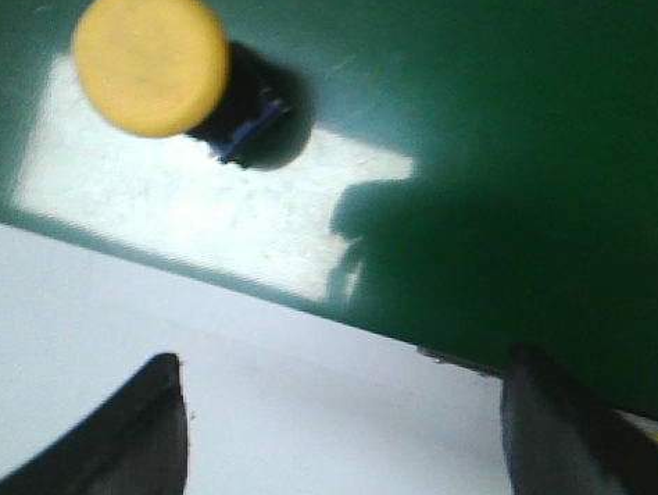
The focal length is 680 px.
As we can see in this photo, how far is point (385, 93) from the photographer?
0.229 metres

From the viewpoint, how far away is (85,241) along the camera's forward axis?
0.798 feet

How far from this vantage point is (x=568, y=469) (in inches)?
3.47

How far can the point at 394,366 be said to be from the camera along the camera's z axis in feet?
1.001

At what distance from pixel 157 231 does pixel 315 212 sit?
0.184 feet

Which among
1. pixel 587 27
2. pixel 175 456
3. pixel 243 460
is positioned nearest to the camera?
pixel 175 456

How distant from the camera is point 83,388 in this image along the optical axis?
0.320m

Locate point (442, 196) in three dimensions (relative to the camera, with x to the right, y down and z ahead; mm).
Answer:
(38, -17, 230)

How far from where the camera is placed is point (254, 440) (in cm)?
31.3

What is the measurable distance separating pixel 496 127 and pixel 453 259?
4.7 cm

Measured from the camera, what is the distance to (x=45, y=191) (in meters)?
0.243

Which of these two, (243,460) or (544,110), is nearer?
(544,110)

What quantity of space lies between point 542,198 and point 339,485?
6.37 inches

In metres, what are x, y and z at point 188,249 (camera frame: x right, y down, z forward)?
(-0.049, 0.001, 0.240)

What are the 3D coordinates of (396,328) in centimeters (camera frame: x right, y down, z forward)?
(2.3, 2.8, 23.4)

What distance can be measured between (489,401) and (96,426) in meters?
0.237

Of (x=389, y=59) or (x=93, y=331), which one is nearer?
(x=389, y=59)

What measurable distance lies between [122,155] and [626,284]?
0.176 meters

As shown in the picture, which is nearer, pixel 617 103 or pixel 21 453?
pixel 617 103

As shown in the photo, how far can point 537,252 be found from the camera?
0.748 feet

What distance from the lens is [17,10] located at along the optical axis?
0.239m

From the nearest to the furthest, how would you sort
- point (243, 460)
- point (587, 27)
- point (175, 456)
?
point (175, 456) → point (587, 27) → point (243, 460)

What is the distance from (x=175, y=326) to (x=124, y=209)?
88 millimetres
